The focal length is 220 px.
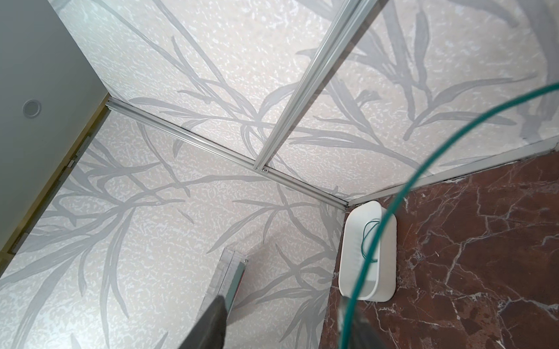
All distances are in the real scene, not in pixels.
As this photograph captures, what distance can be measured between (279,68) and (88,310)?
81.5cm

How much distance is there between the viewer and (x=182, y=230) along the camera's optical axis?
29.85 inches

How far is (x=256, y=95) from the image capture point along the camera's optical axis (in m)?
0.535

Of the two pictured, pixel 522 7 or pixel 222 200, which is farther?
pixel 222 200

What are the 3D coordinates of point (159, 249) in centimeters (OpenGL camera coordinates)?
(-39.5, -23.1, -72.4)

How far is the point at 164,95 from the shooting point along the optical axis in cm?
66.0

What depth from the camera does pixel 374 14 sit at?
1.029 feet

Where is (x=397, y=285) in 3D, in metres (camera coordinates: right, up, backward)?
(0.282, -0.249, -0.527)

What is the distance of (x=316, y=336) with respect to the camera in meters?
0.792

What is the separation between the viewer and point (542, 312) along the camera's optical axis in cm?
30.0

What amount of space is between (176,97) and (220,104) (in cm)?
14.4

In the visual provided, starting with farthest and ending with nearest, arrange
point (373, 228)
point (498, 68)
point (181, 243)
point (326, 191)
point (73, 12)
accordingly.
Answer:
point (326, 191)
point (181, 243)
point (373, 228)
point (73, 12)
point (498, 68)

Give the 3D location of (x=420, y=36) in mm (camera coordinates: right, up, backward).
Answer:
(199, 183, -319)

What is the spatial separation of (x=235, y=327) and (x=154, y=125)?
2.339ft

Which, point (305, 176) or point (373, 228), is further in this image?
point (305, 176)

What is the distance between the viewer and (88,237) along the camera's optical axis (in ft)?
2.222

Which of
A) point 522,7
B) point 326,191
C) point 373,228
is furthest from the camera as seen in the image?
point 326,191

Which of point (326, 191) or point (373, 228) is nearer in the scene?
point (373, 228)

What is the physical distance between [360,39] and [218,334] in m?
0.395

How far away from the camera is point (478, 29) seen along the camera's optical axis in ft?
0.952

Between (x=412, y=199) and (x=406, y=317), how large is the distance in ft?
0.863

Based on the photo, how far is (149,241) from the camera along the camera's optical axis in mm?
723

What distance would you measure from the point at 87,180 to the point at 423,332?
3.231ft
